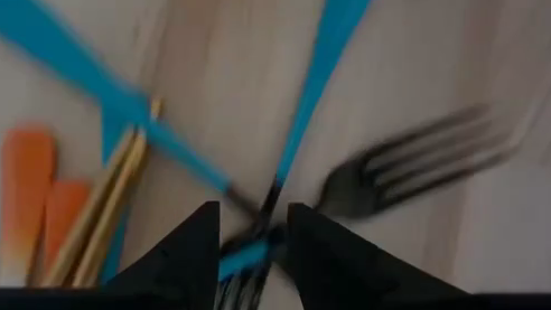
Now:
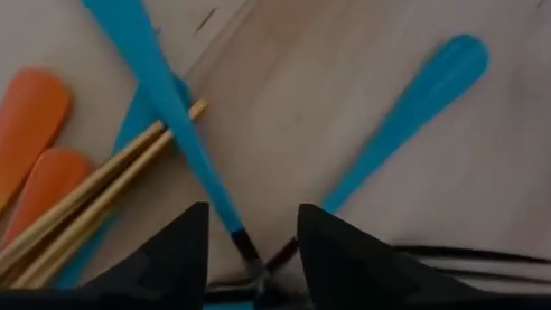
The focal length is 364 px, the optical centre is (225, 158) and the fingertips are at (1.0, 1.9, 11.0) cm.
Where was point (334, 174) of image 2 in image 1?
[285, 116]
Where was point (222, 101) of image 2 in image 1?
[175, 92]
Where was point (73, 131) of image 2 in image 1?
[66, 163]
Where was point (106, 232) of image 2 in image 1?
[125, 229]
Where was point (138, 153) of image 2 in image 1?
[124, 159]
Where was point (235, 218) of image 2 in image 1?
[220, 179]
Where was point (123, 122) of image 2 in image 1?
[103, 139]
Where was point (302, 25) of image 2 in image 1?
[214, 8]
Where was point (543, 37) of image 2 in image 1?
out of view
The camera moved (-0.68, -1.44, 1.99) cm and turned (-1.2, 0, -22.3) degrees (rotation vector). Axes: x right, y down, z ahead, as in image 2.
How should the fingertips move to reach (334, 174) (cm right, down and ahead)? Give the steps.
Same point in image 1: (285, 116)
Lens distortion: small
Corrected for the turn = (285, 116) rotated by (1.2, 0, 22.3) degrees = (298, 134)
Shift in y = 134 − 174 = -40 px
Pixels from centre = 134 − 158 = -24 px
Depth = (focal length × move down − pixels from centre × move ahead) / shift = (364 × (-1.44) − (-24) × 1.99) / (-40) = (-524.16 − (-47.76)) / (-40) = -476.4 / (-40) = 11.9 cm
Right of the camera = (x − centre x) × depth / focal length = (334 − 225) × 11.9 / 364 = 3.6 cm
Down from the camera = (y − centre y) × depth / focal length = (174 − 158) × 11.9 / 364 = 0.5 cm
From the fingertips = (right, down, depth) − fingertips = (3.6, 0.5, 11.9) − (1.0, 1.9, 11.0) = (2.6, -1.4, 0.9) cm
Is that point where the fingertips would close? maybe
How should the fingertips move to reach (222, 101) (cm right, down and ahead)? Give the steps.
Same point in image 1: (175, 92)
Lens distortion: small
Corrected for the turn = (175, 92) rotated by (1.2, 0, 22.3) degrees = (205, 70)
Shift in y = 70 − 101 = -31 px
Pixels from centre = 70 − 158 = -88 px
Depth = (focal length × move down − pixels from centre × move ahead) / shift = (364 × (-1.44) − (-88) × 1.99) / (-31) = (-524.16 − (-175.12)) / (-31) = -349.04 / (-31) = 11.3 cm
Right of the camera = (x − centre x) × depth / focal length = (222 − 225) × 11.3 / 364 = -0.1 cm
Down from the camera = (y − centre y) × depth / focal length = (101 − 158) × 11.3 / 364 = -1.8 cm
From the fingertips = (right, down, depth) − fingertips = (-0.1, -1.8, 11.3) − (1.0, 1.9, 11.0) = (-1.1, -3.7, 0.3) cm
Is that point where the fingertips would close? no
